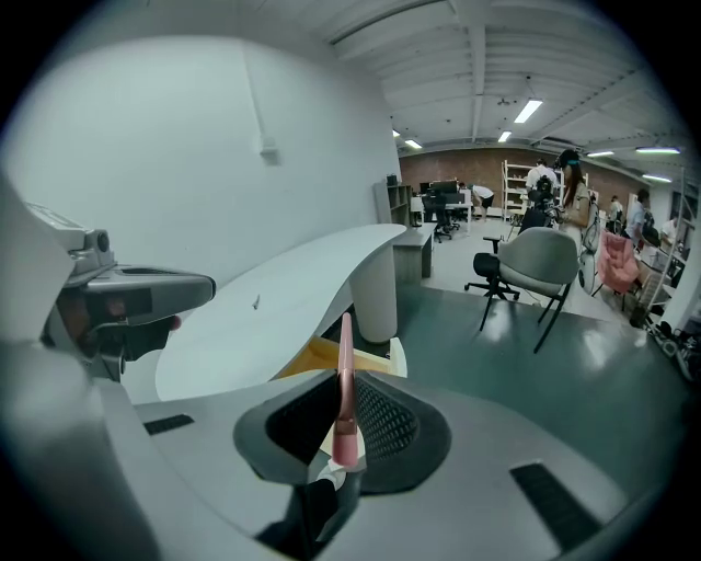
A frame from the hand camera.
(1) What's the depth to the point at <368, 244>? (in millimetres) A rough figure will do.
Solution: 672 mm
(2) Compute the depth of the point at <233, 327> in camera coordinates. (in millimetres) A rough figure will do.
Solution: 360 mm
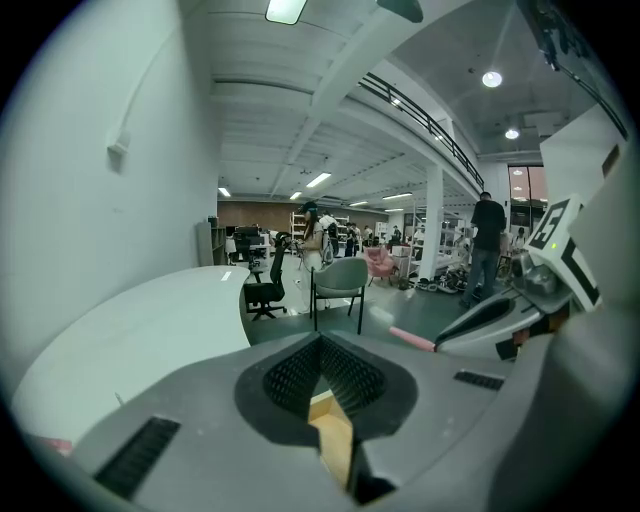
(3) What's the depth to the point at <195, 324>? (in millimetres) A rough figure will do.
Solution: 284 mm
(4) Compute the depth of the point at <333, 193> in camera coordinates. (in millimetres) A rough figure will do.
Solution: 4711 mm
